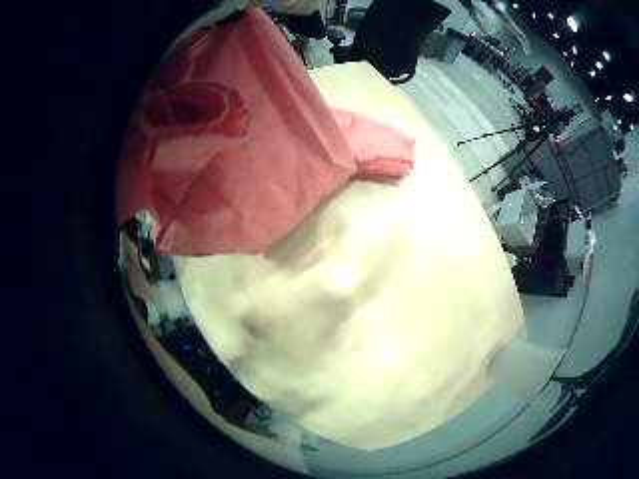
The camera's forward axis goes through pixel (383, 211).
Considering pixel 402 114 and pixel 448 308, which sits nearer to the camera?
pixel 448 308

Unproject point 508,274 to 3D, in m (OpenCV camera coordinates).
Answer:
(0.352, 0.179, 0.323)

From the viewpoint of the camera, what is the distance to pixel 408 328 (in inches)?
9.32

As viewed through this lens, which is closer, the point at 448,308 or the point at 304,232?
the point at 304,232

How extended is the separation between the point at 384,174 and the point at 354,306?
24.8 cm

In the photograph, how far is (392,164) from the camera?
0.282 m

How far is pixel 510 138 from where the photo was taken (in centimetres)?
181.5

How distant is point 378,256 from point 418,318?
0.486 feet

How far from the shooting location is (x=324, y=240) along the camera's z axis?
0.796ft

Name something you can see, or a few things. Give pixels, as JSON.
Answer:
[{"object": "garment", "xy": [240, 140]}]

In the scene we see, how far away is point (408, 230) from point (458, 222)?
0.126 m

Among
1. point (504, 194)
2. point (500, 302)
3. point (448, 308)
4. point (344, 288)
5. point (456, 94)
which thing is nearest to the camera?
point (344, 288)

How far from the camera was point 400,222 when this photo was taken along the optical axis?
28.3cm

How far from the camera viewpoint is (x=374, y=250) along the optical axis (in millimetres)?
259

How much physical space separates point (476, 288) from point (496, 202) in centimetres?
152.9

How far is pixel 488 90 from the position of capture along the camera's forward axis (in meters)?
2.002

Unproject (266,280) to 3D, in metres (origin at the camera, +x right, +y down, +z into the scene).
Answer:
(-0.201, 0.120, 0.201)

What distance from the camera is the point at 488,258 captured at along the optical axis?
1.035 ft
